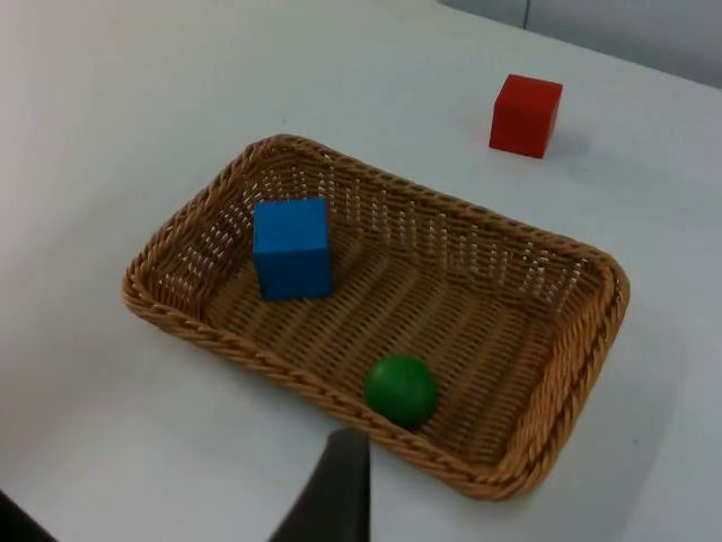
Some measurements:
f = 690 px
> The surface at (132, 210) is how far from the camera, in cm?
57.5
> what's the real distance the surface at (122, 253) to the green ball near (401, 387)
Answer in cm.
26.4
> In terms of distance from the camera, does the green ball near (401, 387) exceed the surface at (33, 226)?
no
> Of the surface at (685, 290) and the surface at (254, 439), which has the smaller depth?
surface at (254, 439)
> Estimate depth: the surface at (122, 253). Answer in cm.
54.2
